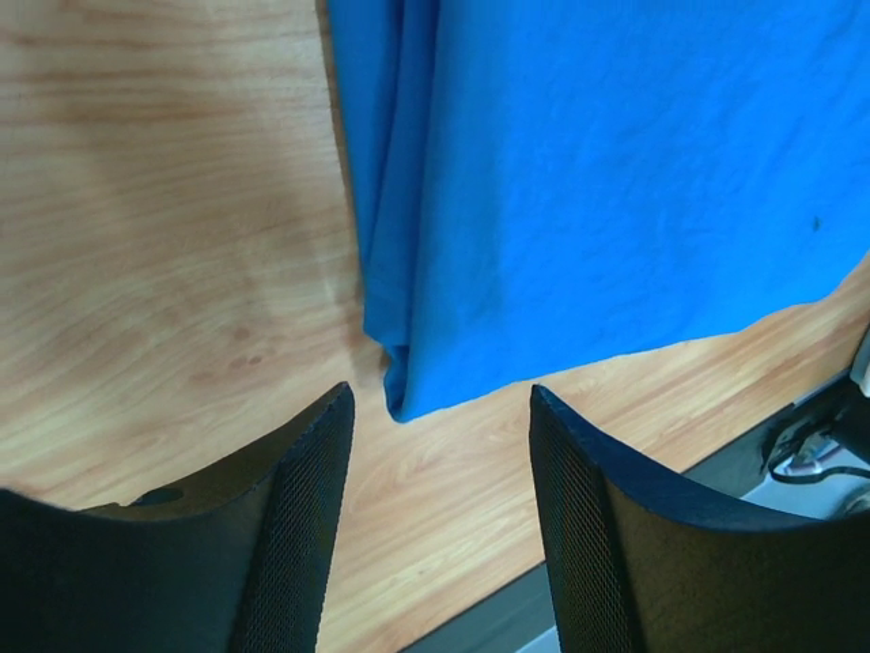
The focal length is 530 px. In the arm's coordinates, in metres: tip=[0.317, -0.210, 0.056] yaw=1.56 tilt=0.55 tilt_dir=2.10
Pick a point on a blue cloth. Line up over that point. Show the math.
Blue cloth: at (593, 180)
Spot straight below the gripper: (409, 363)
Error right in the image ~ 0.058 m
Error up in the image ~ 0.051 m
Image right, in the arm's axes = (cos(yaw), sin(yaw)) = (cos(1.56), sin(1.56)) = (0.011, 1.000)
Image up, in the arm's axes = (-sin(yaw), cos(yaw)) = (-1.000, 0.011)
Move = error right * image right + error up * image up = 0.058 * (0.011, 1.000) + 0.051 * (-1.000, 0.011) = (-0.050, 0.059) m
New position = tip + move = (0.317, -0.210) + (-0.050, 0.059) = (0.267, -0.151) m
Distance to move = sqrt((-0.050)**2 + 0.059**2) = 0.077 m
Already lined up (within 0.02 m)? 0.077 >= 0.02, so no
